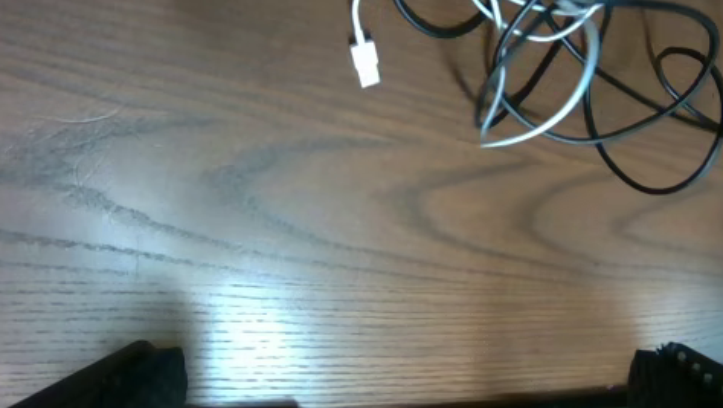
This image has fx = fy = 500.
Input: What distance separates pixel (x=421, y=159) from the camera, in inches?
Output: Approximately 12.7 in.
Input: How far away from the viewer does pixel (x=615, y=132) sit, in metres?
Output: Its depth is about 0.356 m.
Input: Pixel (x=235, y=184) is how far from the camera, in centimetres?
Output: Around 29.6 cm.
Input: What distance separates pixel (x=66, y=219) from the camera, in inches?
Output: Around 10.9 in.
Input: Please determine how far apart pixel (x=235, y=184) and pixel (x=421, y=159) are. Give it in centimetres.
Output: Just about 11.7 cm.
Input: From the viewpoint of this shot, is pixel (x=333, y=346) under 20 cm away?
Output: No
